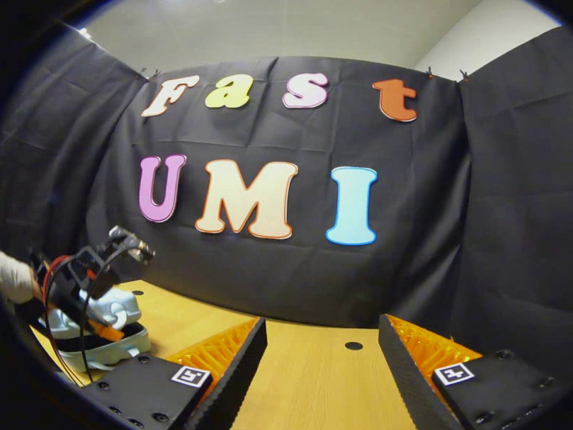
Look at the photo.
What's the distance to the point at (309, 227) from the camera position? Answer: approximately 75.6 cm
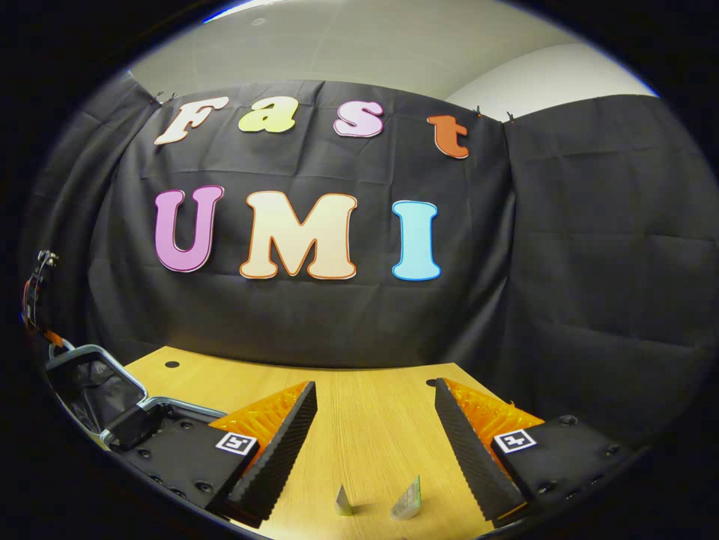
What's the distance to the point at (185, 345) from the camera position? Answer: approximately 63.0 cm
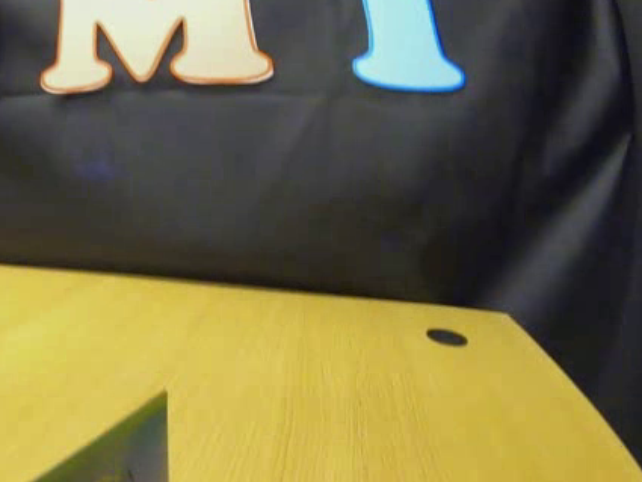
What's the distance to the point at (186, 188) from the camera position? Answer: approximately 71.4 cm
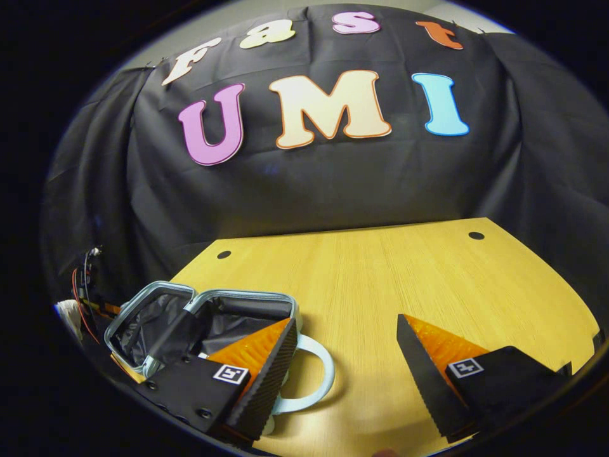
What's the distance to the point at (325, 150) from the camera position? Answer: approximately 58.0 cm
